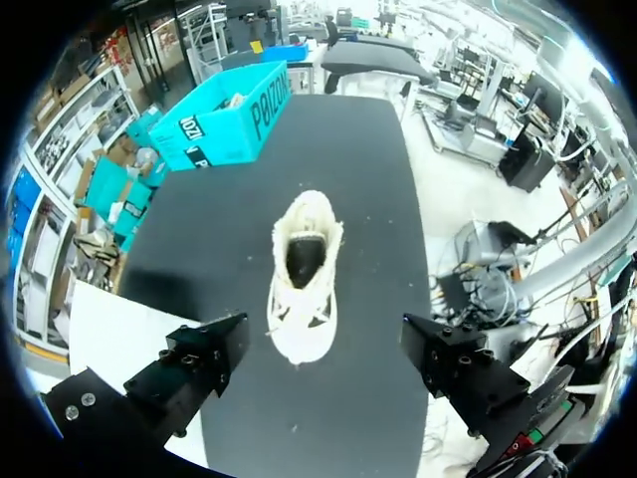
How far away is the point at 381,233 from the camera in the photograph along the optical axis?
0.369 metres

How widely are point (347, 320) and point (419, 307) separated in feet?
0.393

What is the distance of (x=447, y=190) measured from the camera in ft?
4.365

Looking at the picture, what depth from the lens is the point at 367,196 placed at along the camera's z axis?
1.332 ft

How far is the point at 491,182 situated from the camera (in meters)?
1.412

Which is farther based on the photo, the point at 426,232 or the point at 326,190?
the point at 426,232

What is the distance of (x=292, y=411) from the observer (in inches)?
9.39

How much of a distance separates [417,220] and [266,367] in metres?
0.372

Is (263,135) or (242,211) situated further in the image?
(263,135)

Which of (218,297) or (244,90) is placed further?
(244,90)

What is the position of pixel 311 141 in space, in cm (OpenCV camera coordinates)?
(-3.4, -26.1, 48.9)

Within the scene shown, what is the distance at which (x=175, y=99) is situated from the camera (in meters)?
1.987

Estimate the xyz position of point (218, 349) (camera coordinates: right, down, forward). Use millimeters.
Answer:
(-43, 42, 70)

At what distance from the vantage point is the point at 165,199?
427 mm

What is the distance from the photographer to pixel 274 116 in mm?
518

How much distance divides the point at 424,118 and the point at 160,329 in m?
2.462

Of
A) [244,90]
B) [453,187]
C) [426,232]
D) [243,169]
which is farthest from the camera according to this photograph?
[453,187]

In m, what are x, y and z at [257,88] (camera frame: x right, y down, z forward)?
(-0.155, -0.362, 0.368)

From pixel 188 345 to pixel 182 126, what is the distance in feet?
1.631

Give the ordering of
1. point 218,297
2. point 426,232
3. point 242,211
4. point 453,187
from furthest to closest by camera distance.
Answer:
point 453,187
point 426,232
point 242,211
point 218,297

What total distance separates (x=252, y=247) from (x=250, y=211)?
0.081m

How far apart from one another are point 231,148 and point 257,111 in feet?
0.361

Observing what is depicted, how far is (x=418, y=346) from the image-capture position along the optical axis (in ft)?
0.275
